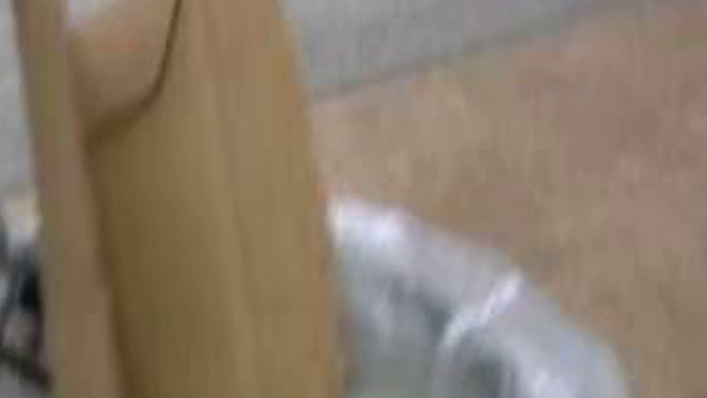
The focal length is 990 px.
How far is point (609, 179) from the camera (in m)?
1.028
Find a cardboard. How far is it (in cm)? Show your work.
Position in the image: (185, 202)
Edges: (47, 294), (330, 257)
Size in the image = sqrt((330 - 47)**2 + (294 - 257)**2) = 285 px
True size ~ 7.0 cm
Distance from the camera = focal length * true size / size in the image = 990 * 7.0 / 285 = 24.3 cm
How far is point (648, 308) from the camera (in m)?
0.898
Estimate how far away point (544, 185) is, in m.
1.023
